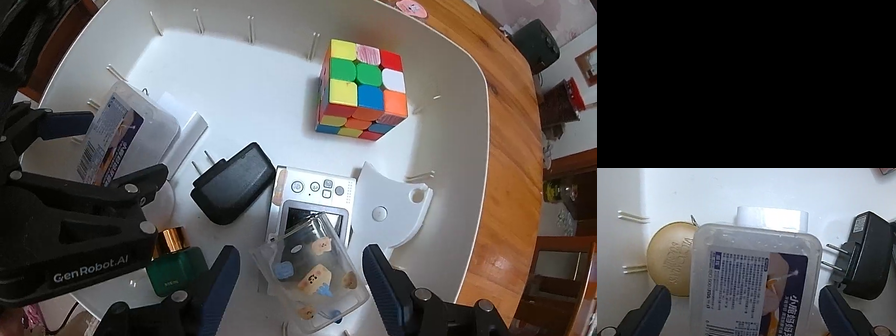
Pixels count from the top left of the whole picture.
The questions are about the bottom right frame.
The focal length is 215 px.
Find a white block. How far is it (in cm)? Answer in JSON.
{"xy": [774, 219], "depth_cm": 12.7}
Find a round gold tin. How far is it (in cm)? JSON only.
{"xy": [669, 259], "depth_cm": 13.7}
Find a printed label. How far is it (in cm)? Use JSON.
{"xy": [753, 304], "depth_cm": 8.9}
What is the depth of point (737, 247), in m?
0.090
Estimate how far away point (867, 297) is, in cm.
12.4
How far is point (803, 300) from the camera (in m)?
0.088
